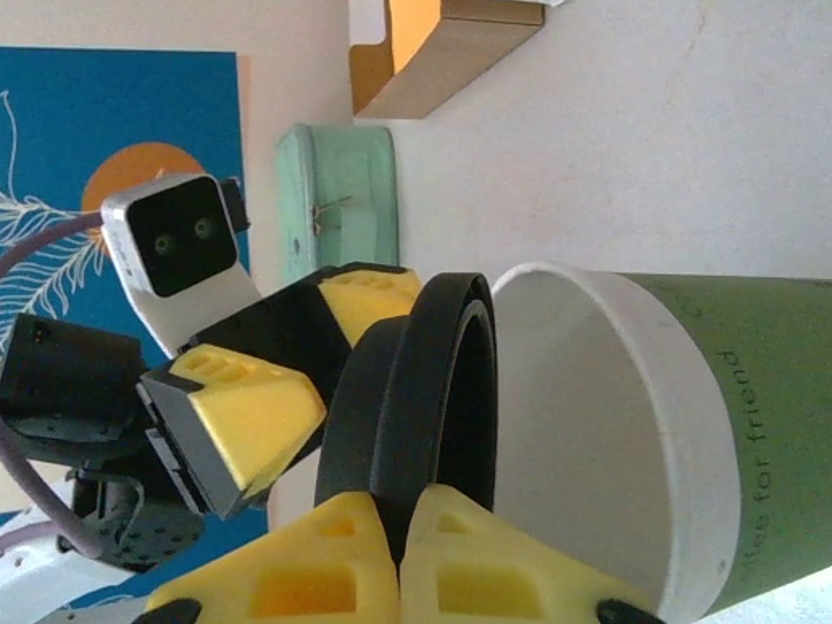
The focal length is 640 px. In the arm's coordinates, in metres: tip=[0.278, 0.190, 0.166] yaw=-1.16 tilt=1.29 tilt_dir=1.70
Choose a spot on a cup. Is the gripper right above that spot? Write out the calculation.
Cup: at (705, 429)
Going straight down, the gripper lands at: (698, 480)
Gap right in the image ≈ -0.003 m
Gap up in the image ≈ 0.008 m
Image right, in the arm's axes = (cos(yaw), sin(yaw)) = (cos(-1.16), sin(-1.16)) = (0.399, -0.917)
Image up, in the arm's axes = (-sin(yaw), cos(yaw)) = (0.917, 0.399)
Move = gap right · image right + gap up · image up = -0.003 · (0.399, -0.917) + 0.008 · (0.917, 0.399) = (0.006, 0.006) m
Goal = tip + move = (0.278, 0.190) + (0.006, 0.006) = (0.284, 0.196) m
Length of the move = √(0.006² + 0.006²) = 0.008 m
Lined up (within 0.02 m)? 0.008 < 0.02, so yes
